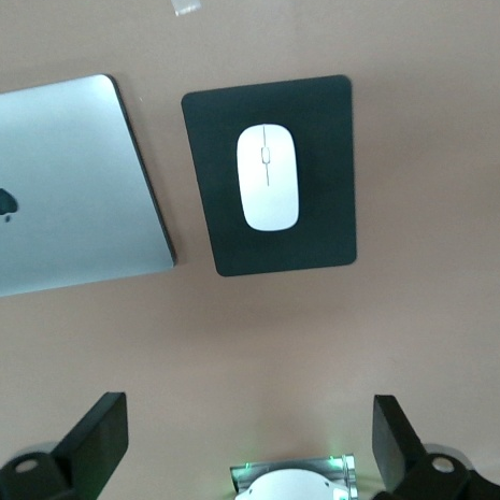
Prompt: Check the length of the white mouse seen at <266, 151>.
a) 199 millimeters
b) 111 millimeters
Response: b

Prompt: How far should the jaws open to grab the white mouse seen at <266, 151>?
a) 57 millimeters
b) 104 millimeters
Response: a

